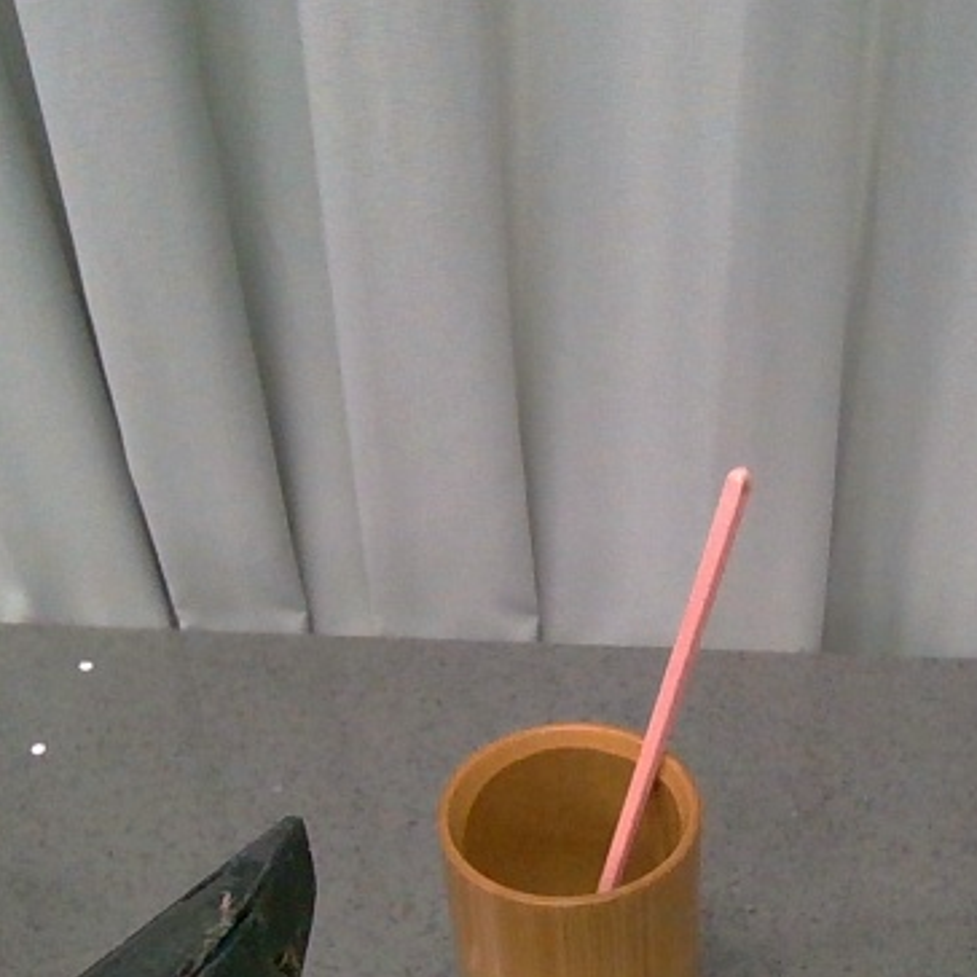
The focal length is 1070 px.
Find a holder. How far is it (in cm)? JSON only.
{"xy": [573, 948], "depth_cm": 30.6}
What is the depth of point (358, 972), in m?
0.433
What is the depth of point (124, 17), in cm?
47.1
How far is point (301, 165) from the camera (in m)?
0.531
